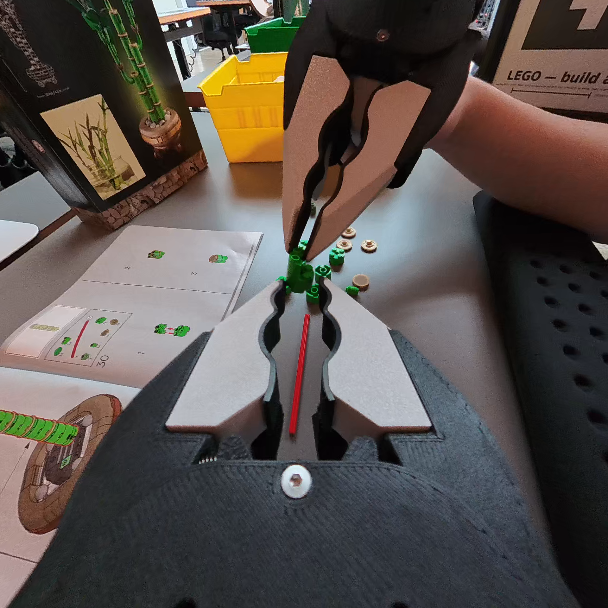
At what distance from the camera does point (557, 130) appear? 201 mm, roughly.
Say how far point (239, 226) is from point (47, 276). It comes to 209 mm.
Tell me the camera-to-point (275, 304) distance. About 113 mm from the camera.
